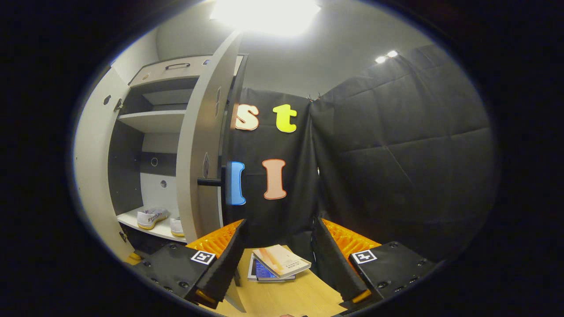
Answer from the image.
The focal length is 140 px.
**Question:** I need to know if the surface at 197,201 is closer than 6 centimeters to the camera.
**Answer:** no

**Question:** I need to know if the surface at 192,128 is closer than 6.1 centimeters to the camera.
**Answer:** no

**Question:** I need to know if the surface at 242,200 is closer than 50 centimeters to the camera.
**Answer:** no

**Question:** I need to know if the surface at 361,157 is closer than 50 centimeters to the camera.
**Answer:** no

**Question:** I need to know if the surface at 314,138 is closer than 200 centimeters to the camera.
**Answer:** yes

